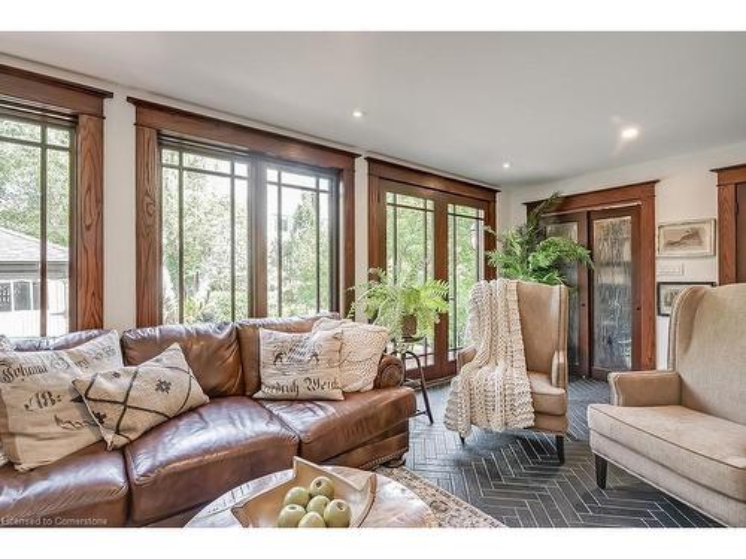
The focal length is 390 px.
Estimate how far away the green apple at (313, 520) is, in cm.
98.8
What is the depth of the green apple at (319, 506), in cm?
106.8
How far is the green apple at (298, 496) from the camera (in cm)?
111.8
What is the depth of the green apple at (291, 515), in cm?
102.2
